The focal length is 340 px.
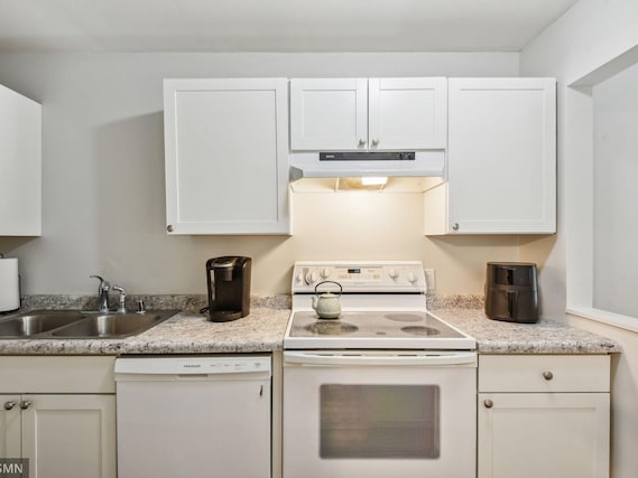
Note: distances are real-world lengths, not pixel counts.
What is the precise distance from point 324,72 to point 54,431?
219cm

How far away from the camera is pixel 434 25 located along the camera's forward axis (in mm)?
1727

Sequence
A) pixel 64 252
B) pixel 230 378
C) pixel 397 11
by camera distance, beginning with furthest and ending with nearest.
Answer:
1. pixel 64 252
2. pixel 397 11
3. pixel 230 378

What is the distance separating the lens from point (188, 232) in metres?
1.70

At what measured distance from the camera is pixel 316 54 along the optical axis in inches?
77.7

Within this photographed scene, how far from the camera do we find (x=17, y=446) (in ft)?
4.49

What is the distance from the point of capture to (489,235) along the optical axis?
2024 millimetres

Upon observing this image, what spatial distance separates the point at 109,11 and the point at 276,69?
85 cm

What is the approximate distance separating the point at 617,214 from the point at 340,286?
1591mm

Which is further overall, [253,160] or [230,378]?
[253,160]

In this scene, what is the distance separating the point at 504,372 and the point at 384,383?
493 mm

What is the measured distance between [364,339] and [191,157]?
1.21 metres

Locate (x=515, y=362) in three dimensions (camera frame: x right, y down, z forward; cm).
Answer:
(80, 50, 138)

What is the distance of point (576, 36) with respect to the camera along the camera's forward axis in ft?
5.17

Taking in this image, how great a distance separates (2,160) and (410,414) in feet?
7.62

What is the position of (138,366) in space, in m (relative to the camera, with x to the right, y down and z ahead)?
(-0.73, 0.52, 1.35)

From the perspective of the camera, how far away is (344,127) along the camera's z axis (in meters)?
1.67

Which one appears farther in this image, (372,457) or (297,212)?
(297,212)

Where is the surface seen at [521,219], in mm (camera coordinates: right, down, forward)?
(1019, -96, 1702)

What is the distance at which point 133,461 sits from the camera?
4.42 feet

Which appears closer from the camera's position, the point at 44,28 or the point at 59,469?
the point at 59,469

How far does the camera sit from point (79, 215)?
6.48 feet

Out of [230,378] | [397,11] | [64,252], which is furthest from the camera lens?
[64,252]
